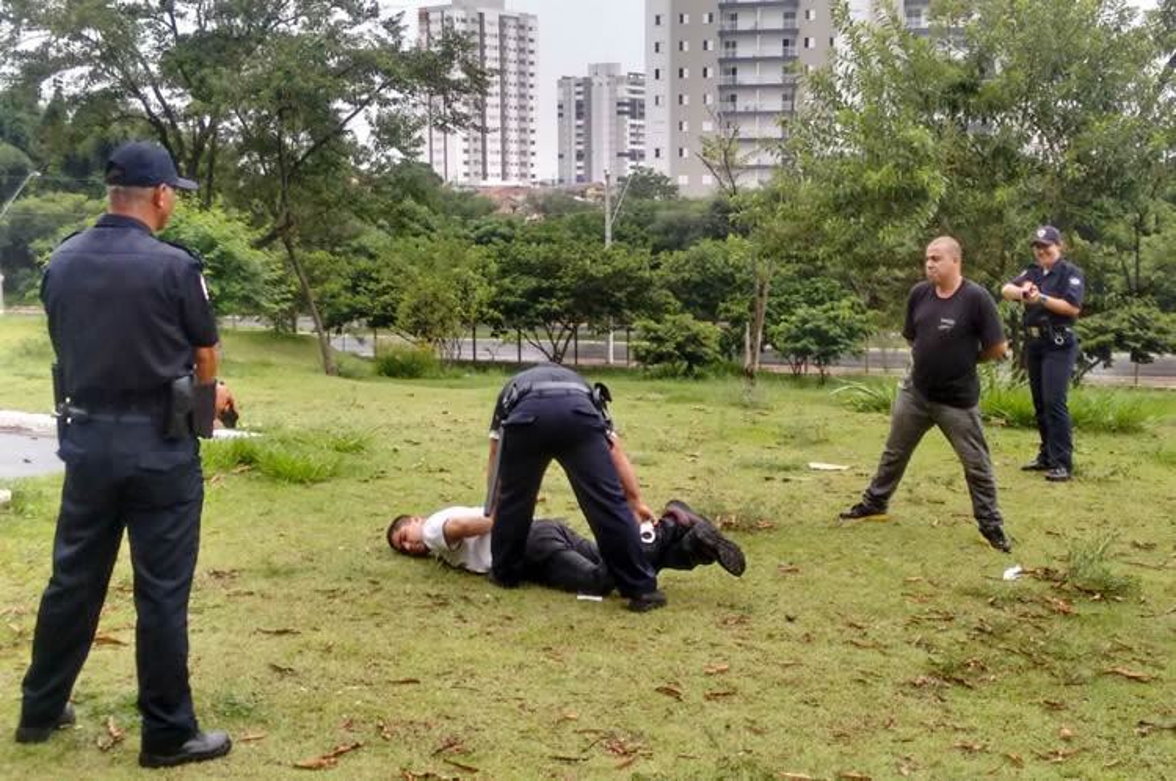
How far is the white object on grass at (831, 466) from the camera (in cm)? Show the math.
Edge pixels: (807, 465), (849, 468)
Physical size ~ 30.2 cm
Size in pixels = sqrt((849 - 807)**2 + (468 - 465)**2) = 42 px
Focal length ~ 1210 px
Distance = focal length * physical size / size in pixels = 1210 * 30.2 / 42 = 870.0 cm
